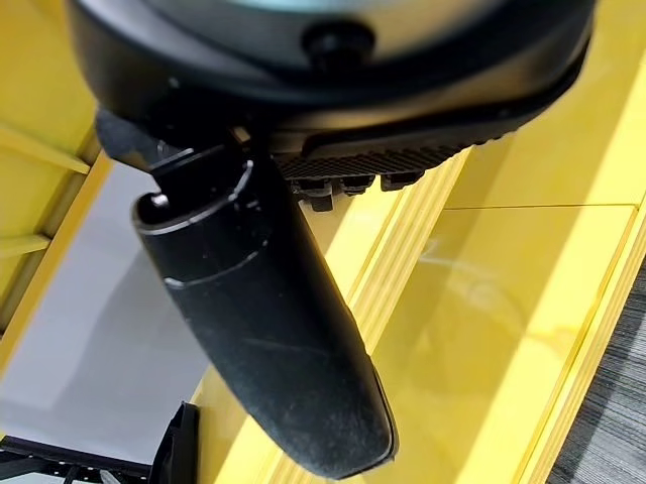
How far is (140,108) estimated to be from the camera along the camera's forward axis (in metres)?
0.051

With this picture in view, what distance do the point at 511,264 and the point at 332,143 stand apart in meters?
0.556

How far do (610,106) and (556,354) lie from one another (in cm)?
40.6

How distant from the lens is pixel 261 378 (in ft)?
0.220

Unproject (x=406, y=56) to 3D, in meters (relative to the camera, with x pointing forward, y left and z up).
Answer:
(0.046, -0.013, 0.029)

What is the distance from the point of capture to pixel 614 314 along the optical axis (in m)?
0.395

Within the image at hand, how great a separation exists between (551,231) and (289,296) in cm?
56.1

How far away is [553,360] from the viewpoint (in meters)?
0.410

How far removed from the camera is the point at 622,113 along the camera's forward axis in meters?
0.464

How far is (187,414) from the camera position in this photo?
22.27 inches

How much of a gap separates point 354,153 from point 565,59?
1.55 inches

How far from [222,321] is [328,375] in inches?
1.07

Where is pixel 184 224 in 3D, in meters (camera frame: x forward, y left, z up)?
(0.053, 0.024, 0.005)

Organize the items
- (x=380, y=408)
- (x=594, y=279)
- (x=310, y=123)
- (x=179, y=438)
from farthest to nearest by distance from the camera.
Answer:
1. (x=179, y=438)
2. (x=594, y=279)
3. (x=380, y=408)
4. (x=310, y=123)

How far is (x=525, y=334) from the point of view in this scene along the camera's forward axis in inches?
17.77

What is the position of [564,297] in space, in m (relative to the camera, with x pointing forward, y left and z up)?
(0.430, -0.343, -0.065)

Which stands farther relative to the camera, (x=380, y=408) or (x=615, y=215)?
(x=615, y=215)

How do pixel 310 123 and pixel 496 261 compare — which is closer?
pixel 310 123

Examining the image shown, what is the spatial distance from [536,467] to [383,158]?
501 mm

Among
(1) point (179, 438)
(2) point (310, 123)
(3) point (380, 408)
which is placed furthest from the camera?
(1) point (179, 438)

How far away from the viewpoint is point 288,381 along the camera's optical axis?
0.224 ft

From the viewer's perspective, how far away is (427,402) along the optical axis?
538 mm

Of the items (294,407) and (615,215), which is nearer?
(294,407)
